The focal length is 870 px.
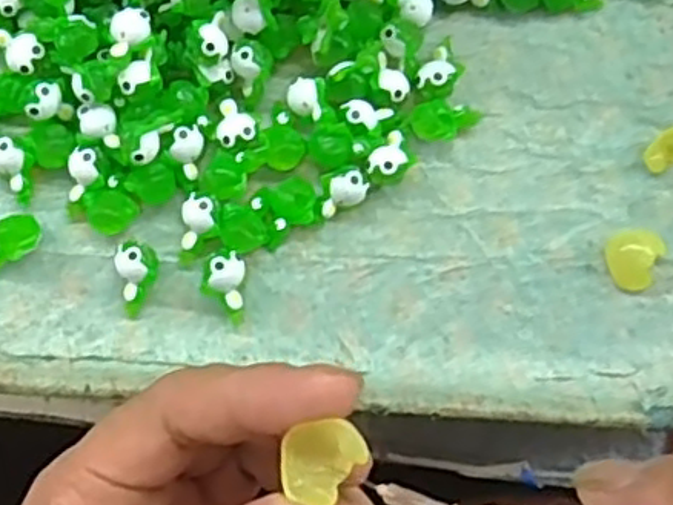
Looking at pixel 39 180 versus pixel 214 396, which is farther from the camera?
pixel 39 180

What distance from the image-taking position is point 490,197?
13.07 inches

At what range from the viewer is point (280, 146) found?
1.022 feet

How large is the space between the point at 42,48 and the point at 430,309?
0.17 metres

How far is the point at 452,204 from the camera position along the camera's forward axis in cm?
33.0

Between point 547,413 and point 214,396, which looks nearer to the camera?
point 214,396

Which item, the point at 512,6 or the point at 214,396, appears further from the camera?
the point at 512,6

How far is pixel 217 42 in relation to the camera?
0.30 meters

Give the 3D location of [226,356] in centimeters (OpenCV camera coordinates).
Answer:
(-4.0, 3.6, 31.3)

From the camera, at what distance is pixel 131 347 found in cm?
31.0

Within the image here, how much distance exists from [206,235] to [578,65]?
0.16m

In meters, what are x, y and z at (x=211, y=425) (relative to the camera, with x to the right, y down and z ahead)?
(-0.031, 0.042, 0.220)

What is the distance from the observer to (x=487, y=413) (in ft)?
1.00

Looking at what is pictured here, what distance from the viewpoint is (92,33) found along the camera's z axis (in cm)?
29.3

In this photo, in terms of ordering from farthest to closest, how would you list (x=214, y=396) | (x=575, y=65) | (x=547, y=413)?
(x=575, y=65) > (x=547, y=413) > (x=214, y=396)

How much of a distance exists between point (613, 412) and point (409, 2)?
0.529ft

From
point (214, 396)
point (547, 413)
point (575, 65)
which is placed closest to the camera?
point (214, 396)

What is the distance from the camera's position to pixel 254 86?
0.32 metres

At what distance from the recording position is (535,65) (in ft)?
1.11

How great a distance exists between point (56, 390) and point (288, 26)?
152 millimetres

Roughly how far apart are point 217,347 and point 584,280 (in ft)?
0.45

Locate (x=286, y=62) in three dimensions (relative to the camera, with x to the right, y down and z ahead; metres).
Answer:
(-0.019, -0.074, 0.328)

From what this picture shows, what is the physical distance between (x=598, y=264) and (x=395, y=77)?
102mm
